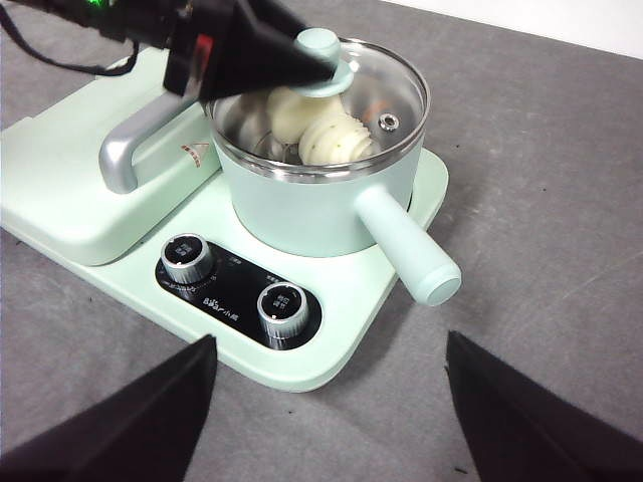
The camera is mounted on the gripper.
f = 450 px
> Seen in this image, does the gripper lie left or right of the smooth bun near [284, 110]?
right
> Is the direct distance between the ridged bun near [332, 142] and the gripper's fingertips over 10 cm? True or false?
true
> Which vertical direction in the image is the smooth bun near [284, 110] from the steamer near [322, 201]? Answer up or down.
up
